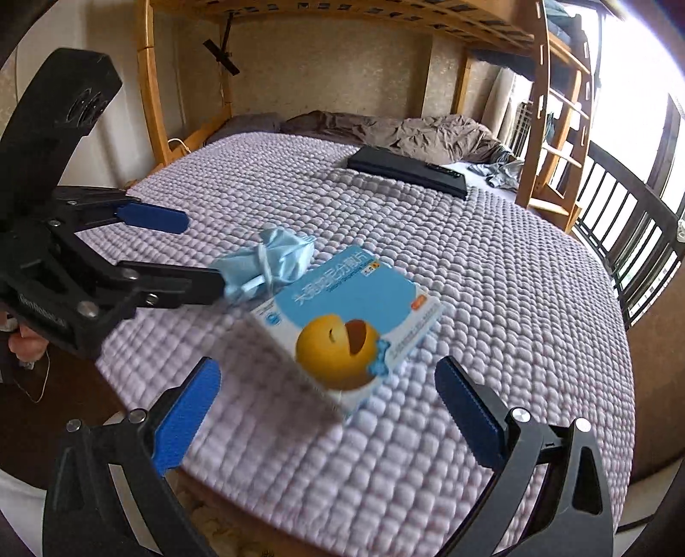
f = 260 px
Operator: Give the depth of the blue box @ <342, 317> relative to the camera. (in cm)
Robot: 14.7 cm, roughly.
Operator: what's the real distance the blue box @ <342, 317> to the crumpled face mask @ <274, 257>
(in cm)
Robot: About 6.0 cm, straight-line.
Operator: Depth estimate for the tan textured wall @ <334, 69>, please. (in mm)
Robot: Around 1664 mm.
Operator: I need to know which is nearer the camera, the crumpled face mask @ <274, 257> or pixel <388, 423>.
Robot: It's pixel <388, 423>.
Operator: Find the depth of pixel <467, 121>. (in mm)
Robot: Roughly 1634 mm from the viewpoint.
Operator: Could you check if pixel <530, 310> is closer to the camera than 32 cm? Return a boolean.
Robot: True
